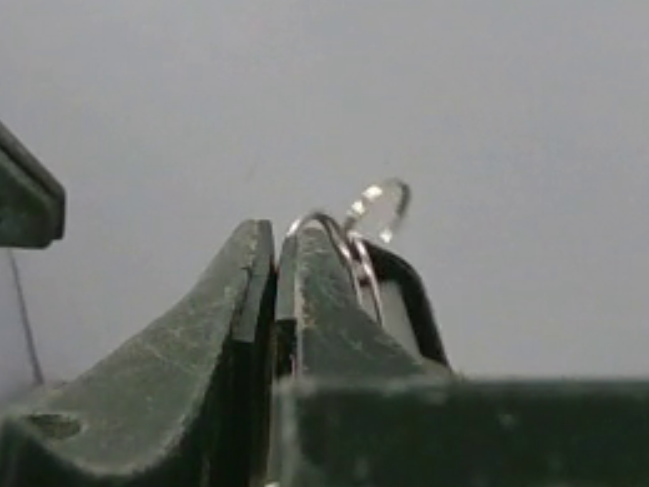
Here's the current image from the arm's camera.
The camera sees the point at <620, 370> at a depth of 68.7 cm.
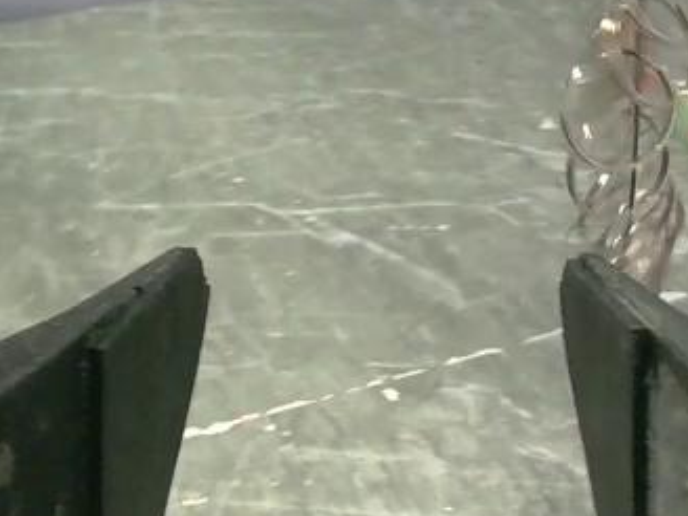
The camera sees the point at <290, 405> at a depth of 41.8 cm.
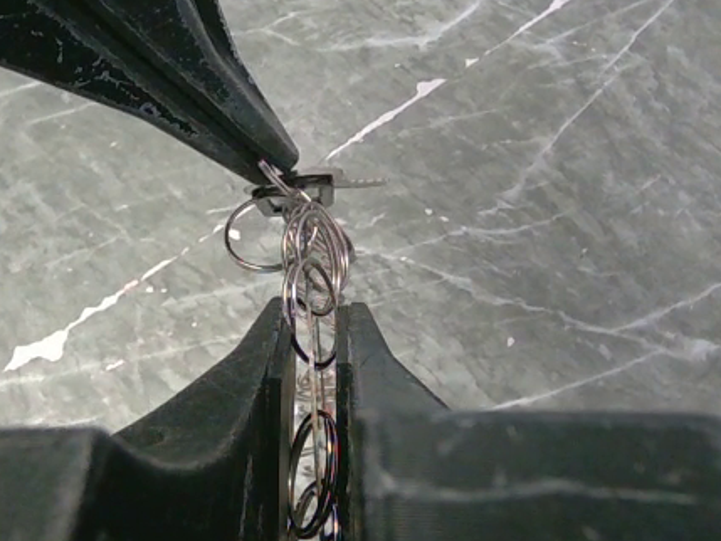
The camera sees the point at <540, 316> at a depth of 39.2 cm.
